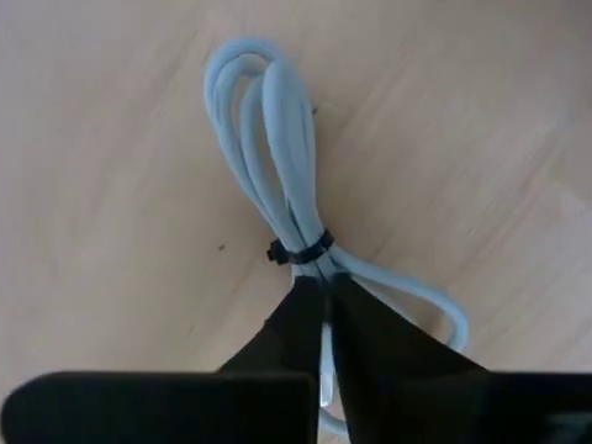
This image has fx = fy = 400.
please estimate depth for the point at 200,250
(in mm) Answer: 115
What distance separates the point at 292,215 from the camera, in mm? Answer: 100
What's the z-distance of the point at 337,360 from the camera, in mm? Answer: 86
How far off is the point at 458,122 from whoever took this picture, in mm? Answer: 103
